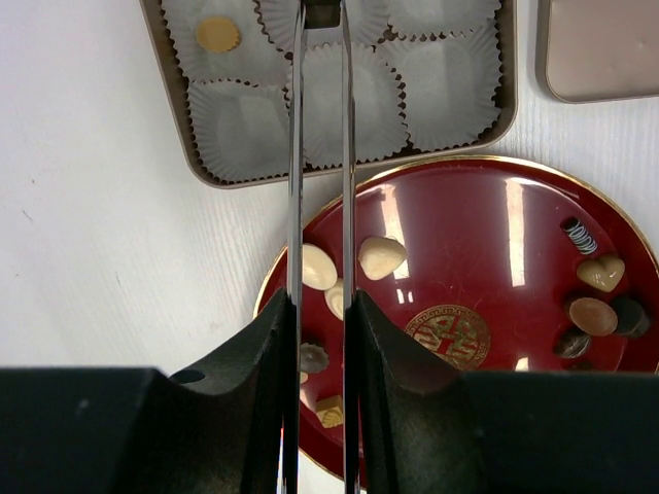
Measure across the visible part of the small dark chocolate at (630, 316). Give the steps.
Actual span ≈ 2.8 cm
Opposite edges: (629, 297), (633, 337)
Span in pixels = √((633 - 629)² + (337 - 297)²) = 40 px
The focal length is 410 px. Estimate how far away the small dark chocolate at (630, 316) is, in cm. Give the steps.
Distance from the camera = focal length · actual span / span in pixels = 410 · 2.8 / 40 = 28.7 cm
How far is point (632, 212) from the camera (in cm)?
28.0
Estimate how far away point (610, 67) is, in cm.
24.7
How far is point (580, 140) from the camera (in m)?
0.27
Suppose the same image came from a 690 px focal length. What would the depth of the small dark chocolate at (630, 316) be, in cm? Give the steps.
Distance from the camera = focal length · actual span / span in pixels = 690 · 2.8 / 40 = 48.3 cm
